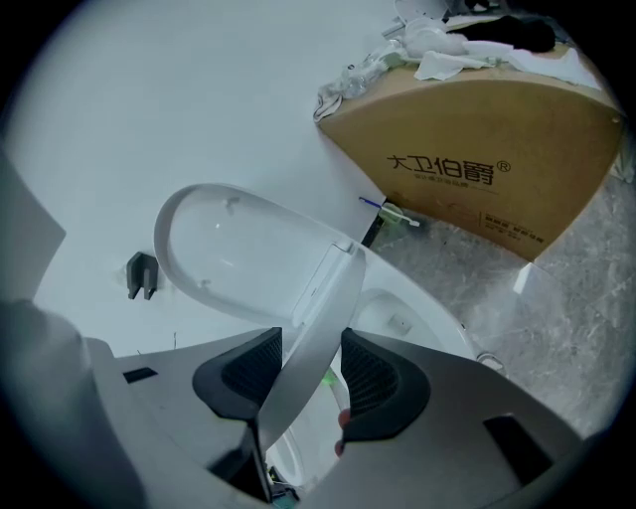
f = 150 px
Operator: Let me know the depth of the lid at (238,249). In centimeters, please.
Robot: Looks like 38.3 cm.
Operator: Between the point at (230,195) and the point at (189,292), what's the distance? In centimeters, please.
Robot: Approximately 29.8 cm.
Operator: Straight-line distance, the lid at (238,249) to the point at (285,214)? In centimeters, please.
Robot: Around 15.9 cm, point to point.
